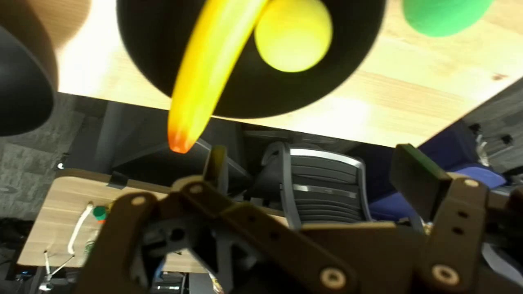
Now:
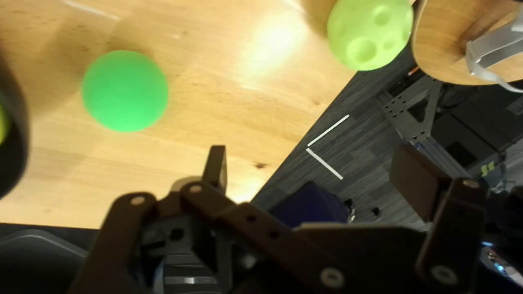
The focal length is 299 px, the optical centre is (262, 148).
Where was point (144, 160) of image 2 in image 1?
[388, 71]
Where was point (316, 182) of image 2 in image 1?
hidden
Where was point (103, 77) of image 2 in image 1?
out of view
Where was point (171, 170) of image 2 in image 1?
[406, 82]
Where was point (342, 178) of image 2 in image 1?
hidden
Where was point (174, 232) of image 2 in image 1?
on the gripper
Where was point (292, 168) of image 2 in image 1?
hidden
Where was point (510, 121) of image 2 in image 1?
out of view
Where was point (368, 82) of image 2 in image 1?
out of view
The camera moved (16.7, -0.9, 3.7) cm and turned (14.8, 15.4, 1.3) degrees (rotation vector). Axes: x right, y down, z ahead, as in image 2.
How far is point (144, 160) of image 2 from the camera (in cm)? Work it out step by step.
Match in image 1: (388, 71)
Lens distortion: small
Without the rotation = (388, 71) rotated by (-14.8, -15.4, -1.3) degrees = (298, 151)
Disparity in x = 298 − 144 = 154 px
Pixels from centre = 298 − 262 = 36 px
Depth = (focal length × move right − pixels from centre × move ahead) ÷ disparity = (299 × 16.7 − 36 × 3.7) ÷ 154 = (4993.3 − 133.2) ÷ 154 = 4860.1 ÷ 154 = 31.6 cm
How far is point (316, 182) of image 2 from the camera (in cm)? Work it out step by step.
Match in image 1: hidden, so can't triangulate
Depth by eye ≈ 171.2 cm
